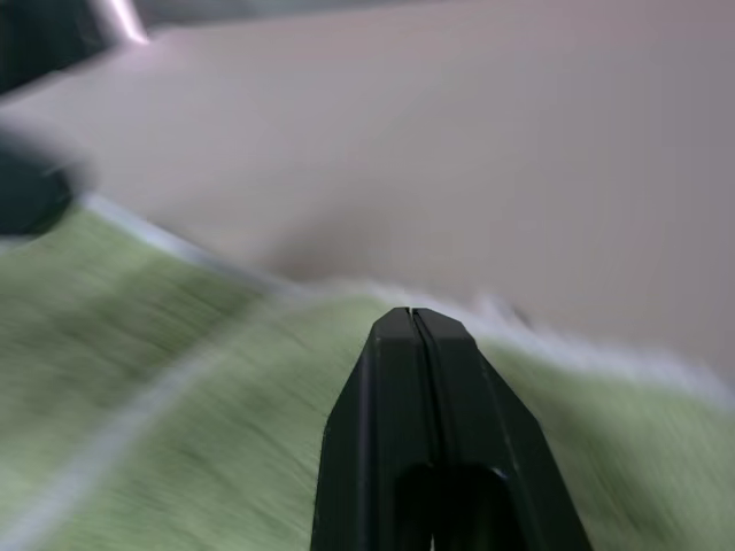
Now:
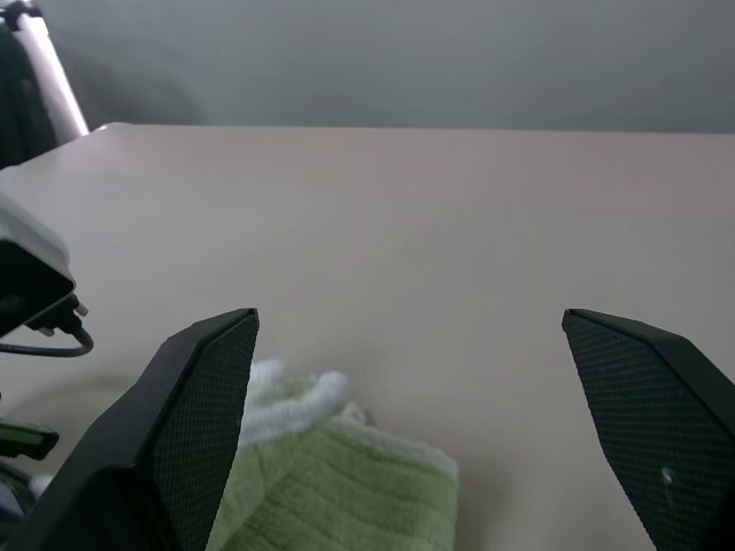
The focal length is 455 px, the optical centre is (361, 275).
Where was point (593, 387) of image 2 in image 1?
on the gripper
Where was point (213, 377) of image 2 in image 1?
on the gripper
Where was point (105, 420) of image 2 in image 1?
on the gripper
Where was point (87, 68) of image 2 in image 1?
out of view
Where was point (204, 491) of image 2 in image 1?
on the gripper
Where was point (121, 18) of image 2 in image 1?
out of view
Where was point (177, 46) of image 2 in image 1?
out of view
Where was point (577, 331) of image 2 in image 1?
on the gripper
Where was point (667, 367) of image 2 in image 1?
on the gripper
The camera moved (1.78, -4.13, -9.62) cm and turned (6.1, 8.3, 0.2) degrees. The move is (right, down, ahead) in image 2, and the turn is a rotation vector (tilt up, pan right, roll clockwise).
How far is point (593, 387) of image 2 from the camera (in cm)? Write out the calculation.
Same point in image 1: it moves with the camera, so can't triangulate
Depth by eye: about 9.1 cm
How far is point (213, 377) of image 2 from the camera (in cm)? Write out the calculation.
Same point in image 1: it moves with the camera, so can't triangulate
Depth by eye: about 7.5 cm
